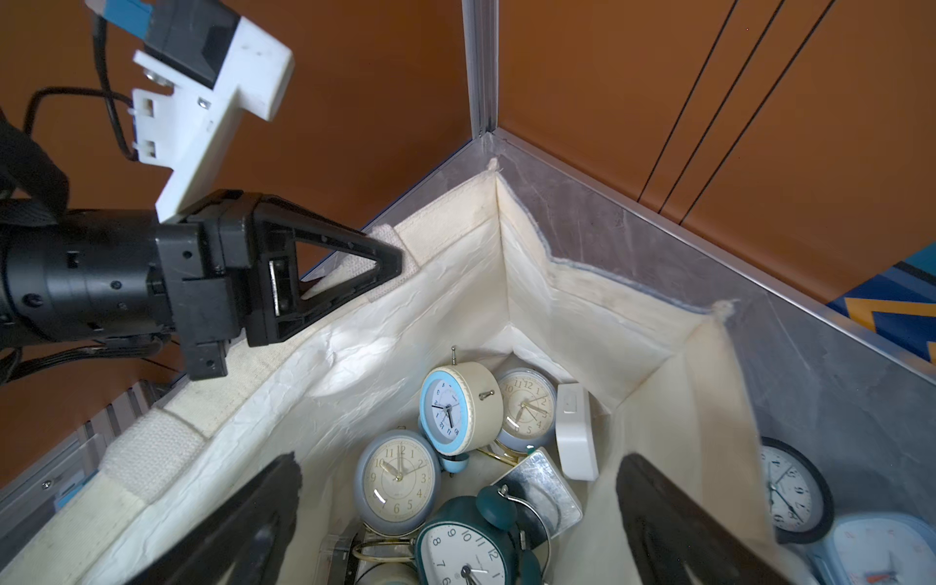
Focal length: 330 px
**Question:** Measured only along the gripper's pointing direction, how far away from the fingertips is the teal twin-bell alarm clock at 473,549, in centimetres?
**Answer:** The teal twin-bell alarm clock at 473,549: 8.8 centimetres.

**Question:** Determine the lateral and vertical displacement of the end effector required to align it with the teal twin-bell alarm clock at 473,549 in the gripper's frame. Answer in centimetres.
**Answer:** It's 1.1 centimetres right and 21.2 centimetres down.

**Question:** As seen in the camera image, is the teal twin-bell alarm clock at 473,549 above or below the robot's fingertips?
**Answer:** In the camera image, the teal twin-bell alarm clock at 473,549 is below the robot's fingertips.

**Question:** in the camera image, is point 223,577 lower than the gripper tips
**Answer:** Yes.

